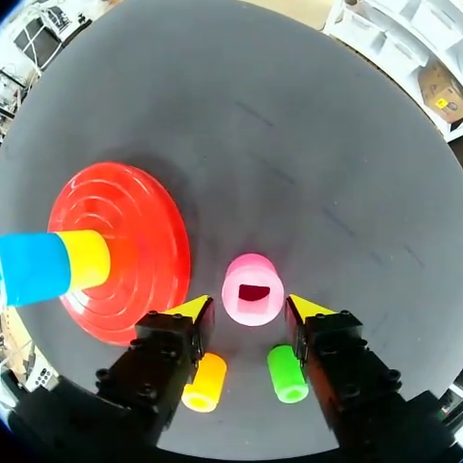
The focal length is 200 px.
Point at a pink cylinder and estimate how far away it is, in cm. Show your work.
Pixel: (253, 289)
Edges: (222, 289), (283, 289)
Span in the image = 283 - 222 = 61 px
Physical span ≈ 3.4 cm
Depth = focal length × physical span / span in the image = 200 × 3.4 / 61 = 11.1 cm
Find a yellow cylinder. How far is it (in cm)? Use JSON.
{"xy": [86, 245], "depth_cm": 11.5}
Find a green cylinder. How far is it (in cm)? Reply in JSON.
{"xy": [291, 390], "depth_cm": 10.7}
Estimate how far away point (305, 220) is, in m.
0.165
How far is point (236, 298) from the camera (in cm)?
10.8
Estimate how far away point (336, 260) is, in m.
0.166
